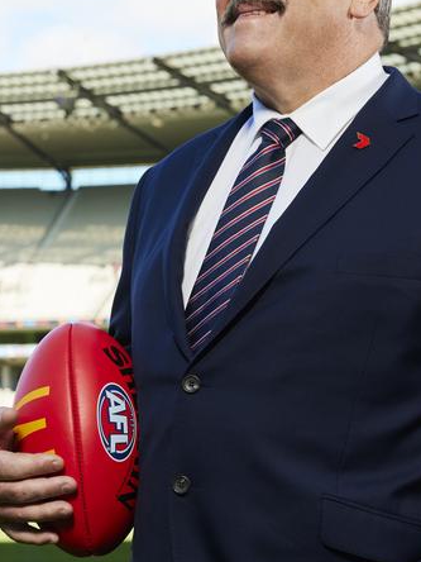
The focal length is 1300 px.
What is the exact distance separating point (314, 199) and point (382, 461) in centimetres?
48

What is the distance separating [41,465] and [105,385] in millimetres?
284

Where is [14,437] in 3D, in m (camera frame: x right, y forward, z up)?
(-0.42, 2.80, -0.33)

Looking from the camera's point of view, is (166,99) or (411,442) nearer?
(411,442)

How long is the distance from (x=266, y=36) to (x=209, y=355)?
0.64 metres

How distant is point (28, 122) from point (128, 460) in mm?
41371

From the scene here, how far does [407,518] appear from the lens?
7.19 ft

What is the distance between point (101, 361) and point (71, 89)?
122 ft

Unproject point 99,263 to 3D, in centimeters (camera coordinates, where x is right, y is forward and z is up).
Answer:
(-398, 4677, 62)

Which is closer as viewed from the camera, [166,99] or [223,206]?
[223,206]

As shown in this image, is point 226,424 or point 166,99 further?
point 166,99

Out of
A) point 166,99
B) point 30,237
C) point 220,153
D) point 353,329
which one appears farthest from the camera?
point 30,237

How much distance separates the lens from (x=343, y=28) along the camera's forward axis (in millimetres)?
2539

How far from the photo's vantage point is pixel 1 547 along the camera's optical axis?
24.9m

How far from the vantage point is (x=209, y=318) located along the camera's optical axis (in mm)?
2385

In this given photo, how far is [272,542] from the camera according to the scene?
2188 mm

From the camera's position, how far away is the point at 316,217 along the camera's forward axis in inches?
90.7

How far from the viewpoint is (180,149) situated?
298 centimetres

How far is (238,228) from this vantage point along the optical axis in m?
2.46

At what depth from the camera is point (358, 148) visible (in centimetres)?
240

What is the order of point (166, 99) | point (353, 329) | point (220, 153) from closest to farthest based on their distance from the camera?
point (353, 329) → point (220, 153) → point (166, 99)

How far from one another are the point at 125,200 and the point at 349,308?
153 feet

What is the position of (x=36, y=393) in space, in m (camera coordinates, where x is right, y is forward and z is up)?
(-0.37, 2.81, -0.24)
